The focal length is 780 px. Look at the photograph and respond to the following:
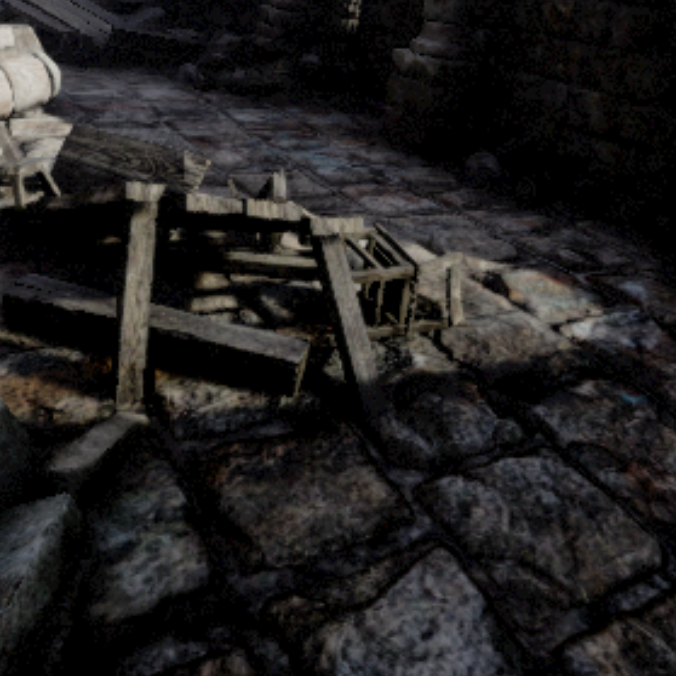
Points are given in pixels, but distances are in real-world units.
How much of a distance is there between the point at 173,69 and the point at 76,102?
10.4 ft

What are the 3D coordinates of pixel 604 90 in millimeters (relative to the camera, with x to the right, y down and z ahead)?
(2841, -2629, 7810)

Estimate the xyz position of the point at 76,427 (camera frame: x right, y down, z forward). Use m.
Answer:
(-1.30, 0.40, 4.08)

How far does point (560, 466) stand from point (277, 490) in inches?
58.5

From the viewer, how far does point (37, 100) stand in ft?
30.1

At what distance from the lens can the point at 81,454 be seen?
3595 millimetres

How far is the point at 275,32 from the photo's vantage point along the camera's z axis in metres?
12.7

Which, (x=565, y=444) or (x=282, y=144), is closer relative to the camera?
(x=565, y=444)

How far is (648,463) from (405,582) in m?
1.65

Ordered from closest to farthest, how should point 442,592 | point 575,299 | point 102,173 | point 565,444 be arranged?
point 442,592, point 565,444, point 575,299, point 102,173

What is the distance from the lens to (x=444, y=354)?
201 inches

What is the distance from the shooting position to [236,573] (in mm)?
3391

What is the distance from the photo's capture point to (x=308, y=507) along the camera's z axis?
375 cm

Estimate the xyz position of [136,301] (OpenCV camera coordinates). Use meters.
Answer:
(-1.08, -0.23, 4.26)

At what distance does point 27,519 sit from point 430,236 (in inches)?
183

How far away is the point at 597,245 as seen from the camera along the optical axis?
7243mm

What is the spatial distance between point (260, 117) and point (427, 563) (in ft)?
26.9

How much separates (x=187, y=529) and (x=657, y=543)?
2.13m

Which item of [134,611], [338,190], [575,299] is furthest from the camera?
[338,190]

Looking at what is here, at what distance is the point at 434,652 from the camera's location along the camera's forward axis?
3.18 m

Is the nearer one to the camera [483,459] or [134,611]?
[134,611]

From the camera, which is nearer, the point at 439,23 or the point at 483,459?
the point at 483,459

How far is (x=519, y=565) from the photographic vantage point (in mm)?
3595
